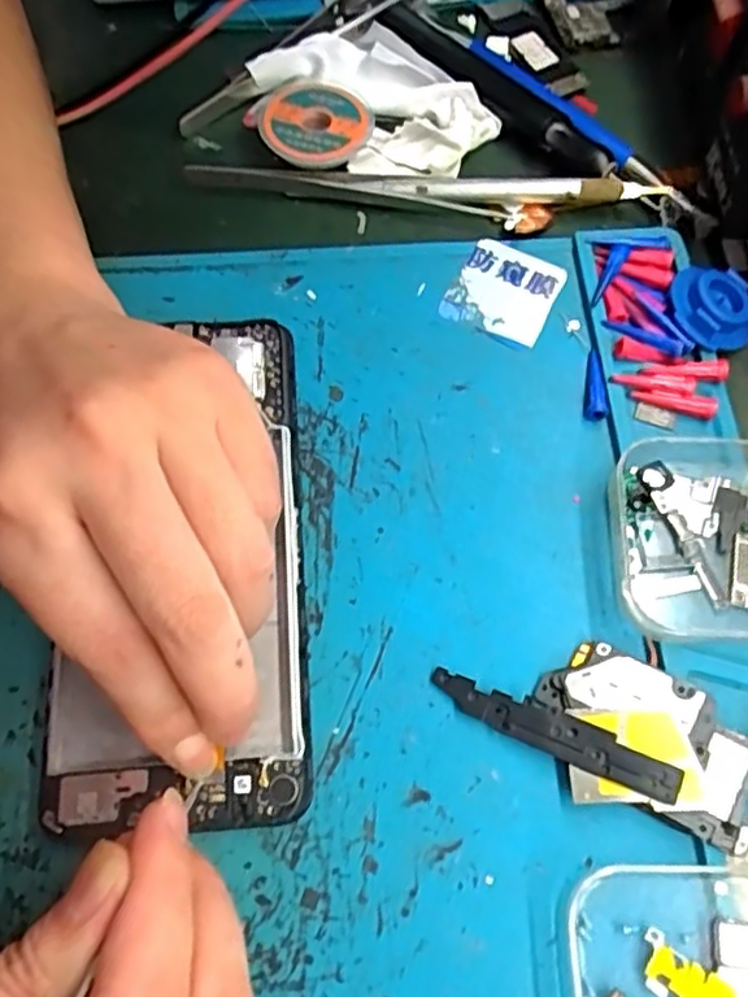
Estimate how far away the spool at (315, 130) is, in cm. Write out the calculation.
Edge pixels: (256, 123), (375, 123)
Real span ≈ 4.8 cm
Span in pixels = 375 − 256 = 119 px
Focal length ≈ 750 px
Distance = focal length × real span / span in pixels = 750 × 4.8 / 119 = 30.3 cm
